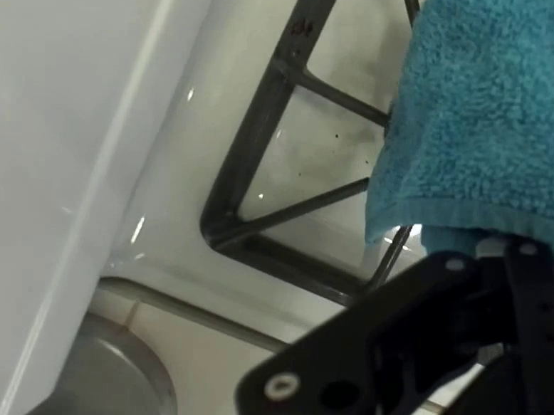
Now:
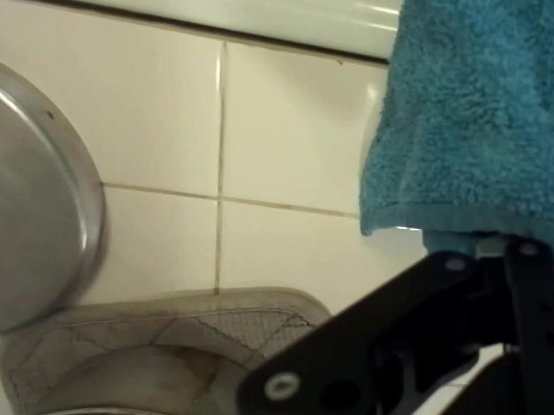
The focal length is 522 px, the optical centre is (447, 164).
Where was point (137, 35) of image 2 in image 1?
[238, 349]
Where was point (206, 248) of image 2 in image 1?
out of view
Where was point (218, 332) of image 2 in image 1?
out of view
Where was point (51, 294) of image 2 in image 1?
out of view
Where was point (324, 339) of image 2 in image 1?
on the gripper
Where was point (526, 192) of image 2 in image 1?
moved
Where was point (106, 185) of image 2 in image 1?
out of view
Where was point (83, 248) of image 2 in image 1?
out of view
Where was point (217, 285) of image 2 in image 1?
out of view
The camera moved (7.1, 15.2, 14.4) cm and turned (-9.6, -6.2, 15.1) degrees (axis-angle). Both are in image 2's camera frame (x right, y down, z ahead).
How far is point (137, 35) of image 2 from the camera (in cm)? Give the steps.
Match in image 1: (238, 349)
Lens distortion: small
Without the rotation = (238, 349) rotated by (9.6, 6.2, -15.1) degrees = (348, 288)
Parallax in y = 288 - 35 = 253 px
Pixels from centre = 288 - 164 = 124 px
Depth = (focal length × move down - pixels from centre × move ahead) / parallax = (522 × 15.2 - 124 × 14.4) / 253 = (7934.4 - 1785.6) / 253 = 6148.8 / 253 = 24.3 cm
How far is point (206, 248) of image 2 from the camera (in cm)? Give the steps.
Match in image 1: out of view, so can't triangulate
Depth by eye ≈ 28.0 cm
